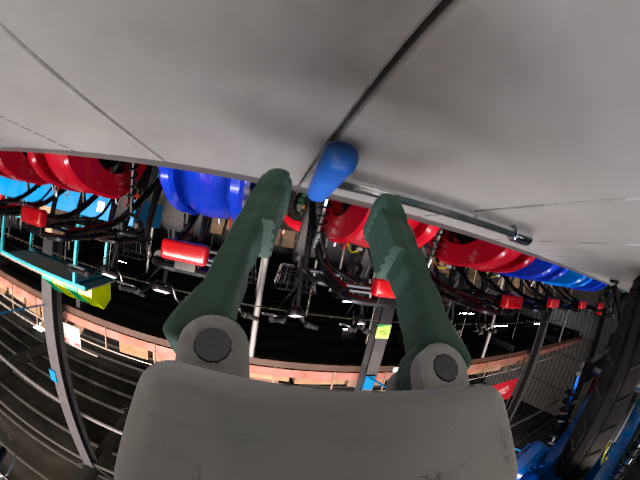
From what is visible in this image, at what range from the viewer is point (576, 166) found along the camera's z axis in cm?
7.0

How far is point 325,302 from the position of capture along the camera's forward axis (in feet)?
34.818

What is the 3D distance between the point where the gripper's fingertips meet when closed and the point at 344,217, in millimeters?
526

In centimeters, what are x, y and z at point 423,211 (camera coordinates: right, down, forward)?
(11.4, -3.1, 26.2)

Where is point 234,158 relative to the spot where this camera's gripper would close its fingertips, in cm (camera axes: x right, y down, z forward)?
(-7.6, -4.9, 6.0)

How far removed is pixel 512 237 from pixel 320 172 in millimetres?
206

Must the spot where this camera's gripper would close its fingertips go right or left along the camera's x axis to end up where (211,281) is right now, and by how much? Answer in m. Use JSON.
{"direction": "left", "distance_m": 0.037}

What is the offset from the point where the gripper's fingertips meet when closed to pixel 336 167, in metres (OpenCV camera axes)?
(0.003, -0.019, -0.009)

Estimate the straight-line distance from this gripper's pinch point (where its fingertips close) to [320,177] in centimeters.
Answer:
2.6

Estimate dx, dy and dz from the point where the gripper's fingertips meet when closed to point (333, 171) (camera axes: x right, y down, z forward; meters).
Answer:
(0.002, -0.017, -0.006)

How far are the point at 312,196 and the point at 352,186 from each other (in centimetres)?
4.7

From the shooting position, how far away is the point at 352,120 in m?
0.104

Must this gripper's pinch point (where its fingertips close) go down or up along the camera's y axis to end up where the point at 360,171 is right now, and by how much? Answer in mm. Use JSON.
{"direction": "up", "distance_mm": 31}

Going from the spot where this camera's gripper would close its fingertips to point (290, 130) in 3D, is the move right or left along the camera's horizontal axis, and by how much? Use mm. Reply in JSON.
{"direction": "left", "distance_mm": 21}

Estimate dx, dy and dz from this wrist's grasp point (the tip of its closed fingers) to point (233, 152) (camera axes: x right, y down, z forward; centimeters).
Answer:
(-7.1, -4.9, 4.4)

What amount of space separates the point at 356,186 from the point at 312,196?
0.048m

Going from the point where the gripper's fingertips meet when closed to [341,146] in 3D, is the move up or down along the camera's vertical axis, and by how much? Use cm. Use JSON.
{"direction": "up", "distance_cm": 2.9}

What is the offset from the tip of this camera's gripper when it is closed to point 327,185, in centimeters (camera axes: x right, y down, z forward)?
(0.0, -1.7, 2.8)

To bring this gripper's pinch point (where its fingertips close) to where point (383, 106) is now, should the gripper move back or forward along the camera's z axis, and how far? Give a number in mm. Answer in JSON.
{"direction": "back", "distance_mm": 48}

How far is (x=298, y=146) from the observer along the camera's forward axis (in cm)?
14.8
